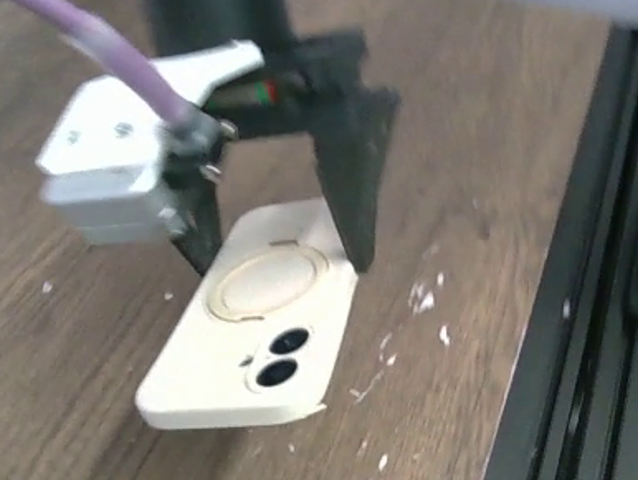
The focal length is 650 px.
Could you estimate how far pixel (539, 217) is from the camera (cm)? Digits only.
45.1
What's the distance from my viewpoint to pixel (101, 134) (cm)? Digits only.
21.1
How far is pixel (316, 297) from where the picture was taken (cm)? Digits only.
26.7
I'd like the distance from the camera to pixel (329, 421). Use cm. Digits only.
36.2
Going by depth from the camera, is pixel (359, 179) the nearer one relative to pixel (607, 204)?
Yep
